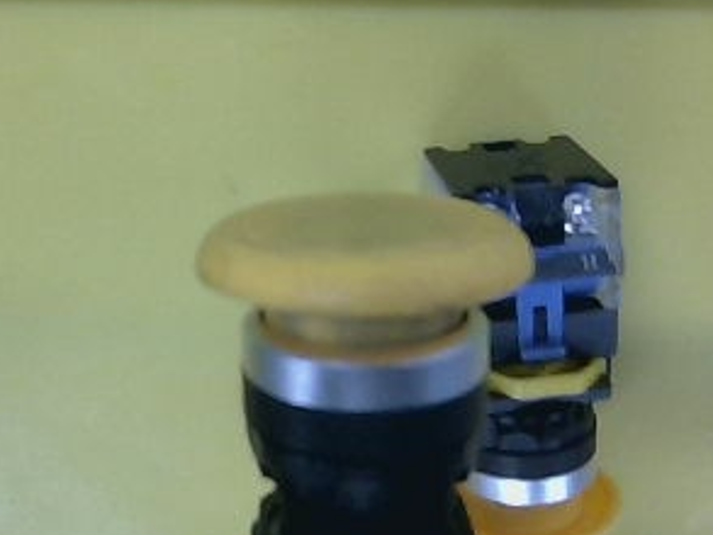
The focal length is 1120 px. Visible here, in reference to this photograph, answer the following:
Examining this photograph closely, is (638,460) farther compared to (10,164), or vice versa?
(638,460)

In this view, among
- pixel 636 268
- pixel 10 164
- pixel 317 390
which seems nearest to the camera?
pixel 317 390

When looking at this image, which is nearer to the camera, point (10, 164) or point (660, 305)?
point (10, 164)

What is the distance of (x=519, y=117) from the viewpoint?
230 mm

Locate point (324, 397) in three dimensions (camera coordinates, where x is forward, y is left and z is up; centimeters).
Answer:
(13.7, 0.4, -1.6)

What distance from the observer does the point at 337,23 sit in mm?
218

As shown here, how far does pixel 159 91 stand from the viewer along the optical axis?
0.717ft

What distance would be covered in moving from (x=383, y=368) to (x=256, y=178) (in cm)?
9.9

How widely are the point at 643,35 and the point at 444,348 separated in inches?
4.45

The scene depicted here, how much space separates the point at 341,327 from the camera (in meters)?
0.140

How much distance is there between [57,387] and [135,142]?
5.8cm

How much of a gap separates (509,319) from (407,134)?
0.044 metres

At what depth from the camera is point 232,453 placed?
0.824 ft

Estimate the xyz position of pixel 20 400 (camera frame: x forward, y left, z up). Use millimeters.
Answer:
(240, 72, -29)

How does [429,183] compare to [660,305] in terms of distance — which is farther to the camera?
[660,305]

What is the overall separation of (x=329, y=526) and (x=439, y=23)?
11.4cm

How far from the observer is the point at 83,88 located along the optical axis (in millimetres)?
216

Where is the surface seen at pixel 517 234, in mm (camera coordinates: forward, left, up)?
(149, -21, 4)

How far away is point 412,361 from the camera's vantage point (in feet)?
0.452

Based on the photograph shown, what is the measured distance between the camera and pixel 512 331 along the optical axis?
0.211 m

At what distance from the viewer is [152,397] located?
0.243 m

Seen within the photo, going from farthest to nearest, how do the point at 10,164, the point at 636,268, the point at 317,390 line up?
1. the point at 636,268
2. the point at 10,164
3. the point at 317,390
